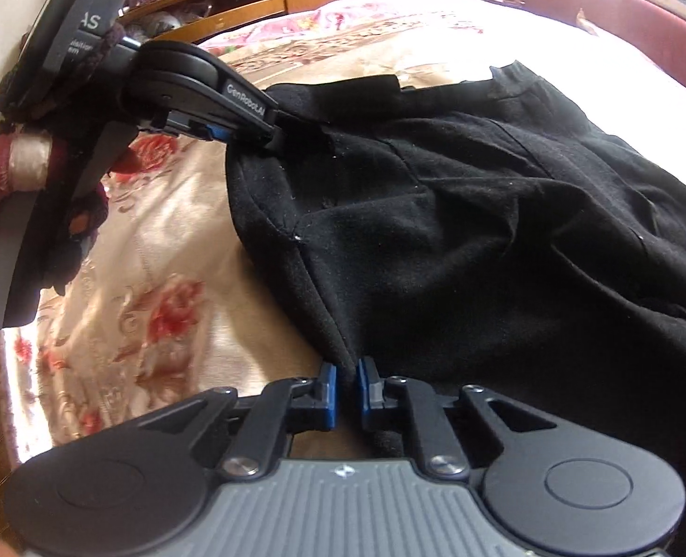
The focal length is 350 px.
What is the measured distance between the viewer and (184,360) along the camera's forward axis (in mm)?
196

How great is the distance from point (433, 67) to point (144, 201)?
1.273 ft

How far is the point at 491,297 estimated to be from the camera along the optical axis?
156 millimetres

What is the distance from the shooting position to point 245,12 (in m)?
0.864

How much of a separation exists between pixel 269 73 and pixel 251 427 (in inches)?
20.53

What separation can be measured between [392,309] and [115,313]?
210mm

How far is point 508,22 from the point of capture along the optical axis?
0.651 m

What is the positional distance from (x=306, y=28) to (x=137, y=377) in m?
0.762

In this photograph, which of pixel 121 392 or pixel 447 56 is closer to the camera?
pixel 121 392

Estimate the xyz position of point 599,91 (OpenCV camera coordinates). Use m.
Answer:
(0.440, -0.326, 0.411)

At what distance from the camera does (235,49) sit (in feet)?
1.796

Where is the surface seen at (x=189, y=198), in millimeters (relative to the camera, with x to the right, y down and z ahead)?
(-136, -71, 282)

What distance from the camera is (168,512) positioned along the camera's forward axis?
0.131 ft

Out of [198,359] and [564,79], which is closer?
[198,359]

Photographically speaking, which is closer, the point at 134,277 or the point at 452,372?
the point at 452,372

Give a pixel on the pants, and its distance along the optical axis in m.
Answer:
(489, 229), 0.164 m

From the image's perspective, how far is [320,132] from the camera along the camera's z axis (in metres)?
0.211

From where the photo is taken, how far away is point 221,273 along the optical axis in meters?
0.228
